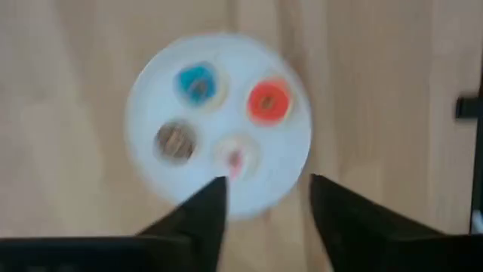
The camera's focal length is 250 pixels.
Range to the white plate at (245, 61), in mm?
244 mm

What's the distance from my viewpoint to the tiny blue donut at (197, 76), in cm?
25.3 cm

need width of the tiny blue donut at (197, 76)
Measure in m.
0.041 m

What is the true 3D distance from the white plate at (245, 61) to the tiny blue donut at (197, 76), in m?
0.052 m

